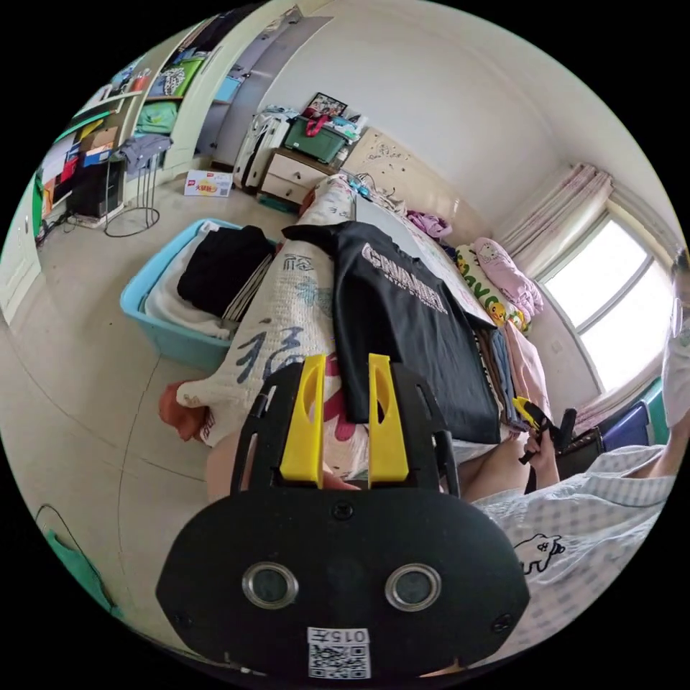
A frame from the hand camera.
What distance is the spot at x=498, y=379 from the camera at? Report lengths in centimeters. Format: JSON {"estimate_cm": 64.2}
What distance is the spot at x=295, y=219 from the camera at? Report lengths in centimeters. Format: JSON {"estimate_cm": 168.7}
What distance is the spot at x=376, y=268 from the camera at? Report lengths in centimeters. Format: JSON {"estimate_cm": 58.0}
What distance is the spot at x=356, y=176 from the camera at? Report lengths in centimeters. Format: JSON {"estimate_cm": 154.1}
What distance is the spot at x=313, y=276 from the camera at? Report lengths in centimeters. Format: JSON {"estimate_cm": 41.0}
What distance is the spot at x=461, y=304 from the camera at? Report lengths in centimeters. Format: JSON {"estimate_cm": 103.5}
